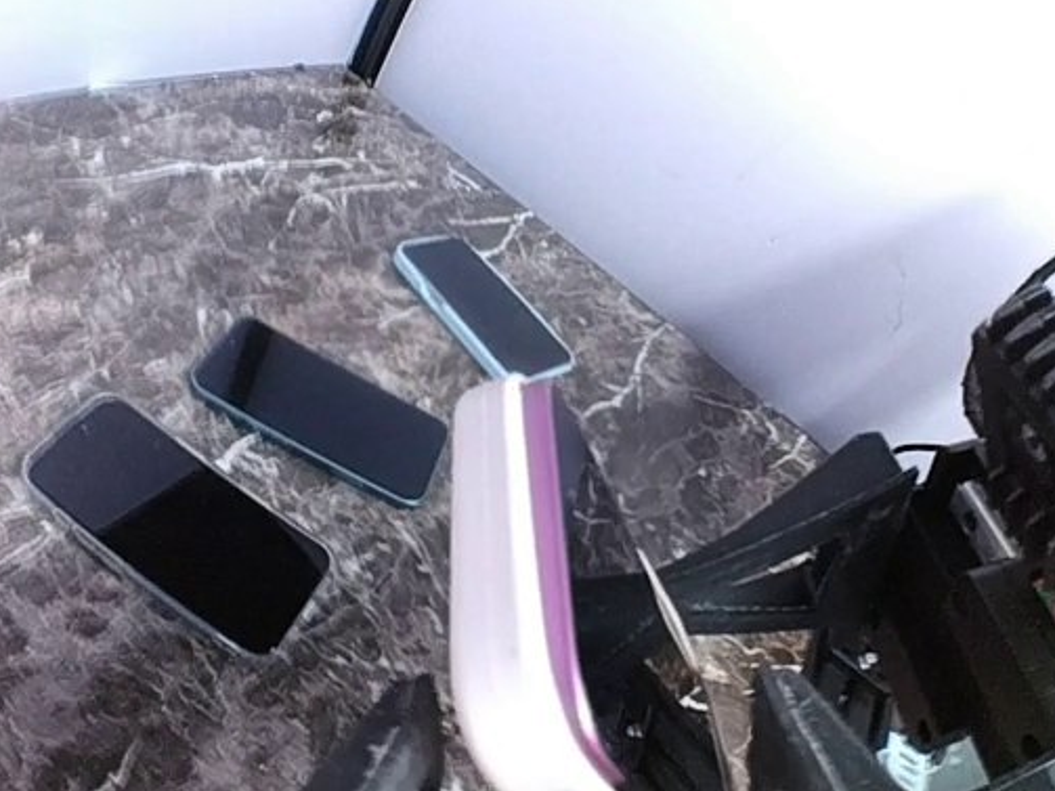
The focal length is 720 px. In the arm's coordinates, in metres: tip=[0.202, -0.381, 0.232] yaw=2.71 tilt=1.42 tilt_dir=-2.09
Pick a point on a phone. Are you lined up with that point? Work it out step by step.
Phone: pixel (143, 500)
Where the gripper would land, going straight down: below the picture
Error right in the picture: about -0.118 m
Error up in the picture: about 0.142 m
Picture right, in the arm's axes = (cos(yaw), sin(yaw)) = (cos(2.71), sin(2.71)) = (-0.908, 0.418)
Picture up, in the arm's axes = (-sin(yaw), cos(yaw)) = (-0.418, -0.908)
Move = error right * picture right + error up * picture up = -0.118 * (-0.908, 0.418) + 0.142 * (-0.418, -0.908) = (0.048, -0.178) m
New position = tip + move = (0.202, -0.381) + (0.048, -0.178) = (0.250, -0.559) m
Length of the move = sqrt(0.048^2 + (-0.178)^2) = 0.184 m
Lined up (within 0.02 m)? 0.184 >= 0.02, so no
